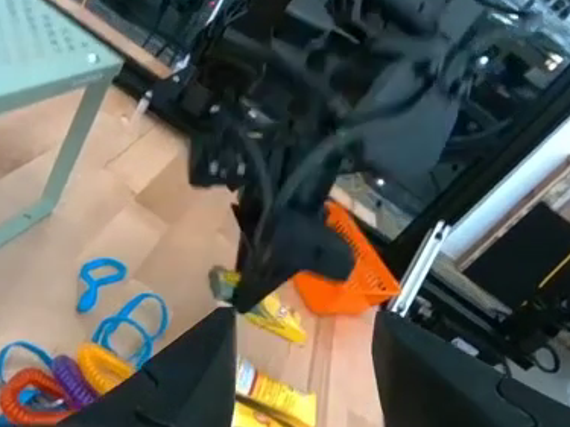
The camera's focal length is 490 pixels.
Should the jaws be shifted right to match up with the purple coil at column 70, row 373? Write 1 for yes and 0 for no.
0
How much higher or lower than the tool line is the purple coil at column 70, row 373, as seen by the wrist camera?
0.130 metres down.
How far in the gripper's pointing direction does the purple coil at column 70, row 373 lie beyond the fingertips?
0.172 metres.
